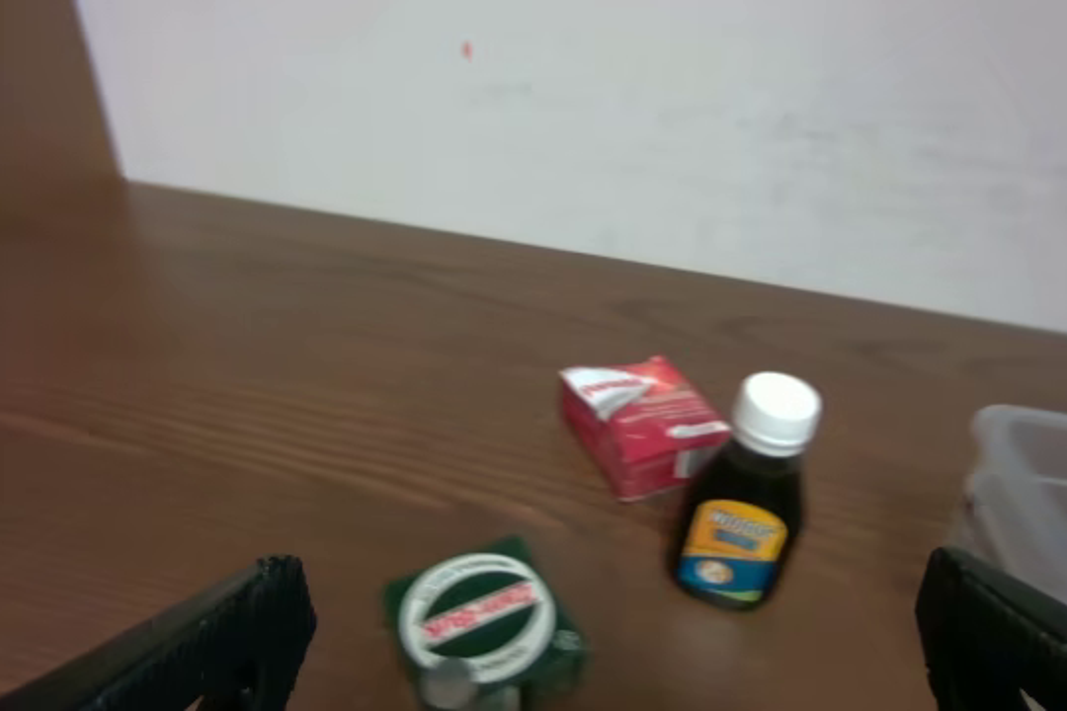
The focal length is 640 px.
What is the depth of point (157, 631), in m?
0.068
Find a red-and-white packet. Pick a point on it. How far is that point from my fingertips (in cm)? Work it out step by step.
Where the fingertips would meet: pixel (593, 583), depth ≈ 9.5 cm
Red-and-white packet: pixel (649, 427), depth ≈ 34.4 cm
Ahead = object depth − fingertip depth = 34.4 − 9.5 = 24.9 cm
Right of the fingertips ≈ 2.7 cm
Down from the fingertips ≈ 0.4 cm
Total distance = √(ahead² + right² + down²) = √(24.9² + 2.7² + 0.4²) = 25.0 cm
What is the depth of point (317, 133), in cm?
59.0
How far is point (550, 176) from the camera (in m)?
0.583
